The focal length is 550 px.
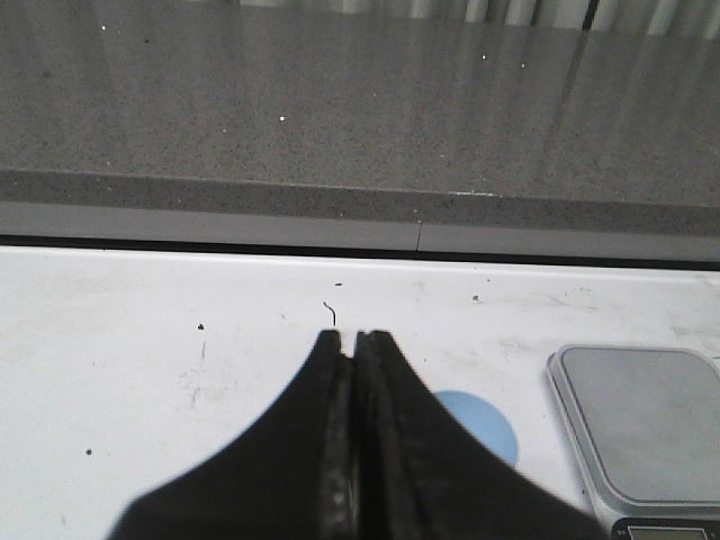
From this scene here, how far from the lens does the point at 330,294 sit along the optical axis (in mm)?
575

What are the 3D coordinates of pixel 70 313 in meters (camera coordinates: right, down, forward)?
(-0.275, 0.065, 0.527)

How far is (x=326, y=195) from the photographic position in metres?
0.568

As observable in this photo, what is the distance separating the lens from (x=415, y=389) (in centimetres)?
9.5

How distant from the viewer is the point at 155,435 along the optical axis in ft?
1.423

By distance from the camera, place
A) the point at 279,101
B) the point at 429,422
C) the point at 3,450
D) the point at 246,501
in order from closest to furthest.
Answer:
the point at 246,501, the point at 429,422, the point at 3,450, the point at 279,101

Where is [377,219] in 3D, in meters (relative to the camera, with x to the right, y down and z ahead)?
(0.018, -0.027, 0.593)

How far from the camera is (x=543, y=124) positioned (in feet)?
2.362

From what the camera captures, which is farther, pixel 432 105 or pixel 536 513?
pixel 432 105

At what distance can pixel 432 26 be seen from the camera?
104.0 centimetres

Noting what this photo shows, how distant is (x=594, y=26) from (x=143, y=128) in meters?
0.894

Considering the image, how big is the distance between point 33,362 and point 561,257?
54.5cm

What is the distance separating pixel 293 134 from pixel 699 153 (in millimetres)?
497

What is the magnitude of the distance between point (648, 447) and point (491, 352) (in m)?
0.152

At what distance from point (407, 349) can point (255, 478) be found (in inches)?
18.39

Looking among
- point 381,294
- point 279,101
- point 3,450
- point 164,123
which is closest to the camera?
point 3,450

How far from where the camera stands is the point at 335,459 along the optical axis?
2.92 inches

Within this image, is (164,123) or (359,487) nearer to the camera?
(359,487)

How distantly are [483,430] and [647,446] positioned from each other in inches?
5.41

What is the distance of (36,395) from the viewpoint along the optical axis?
454 millimetres

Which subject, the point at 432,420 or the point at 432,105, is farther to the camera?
the point at 432,105

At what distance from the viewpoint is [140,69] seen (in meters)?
0.766

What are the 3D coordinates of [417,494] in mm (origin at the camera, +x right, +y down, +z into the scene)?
(7, 29, 64)
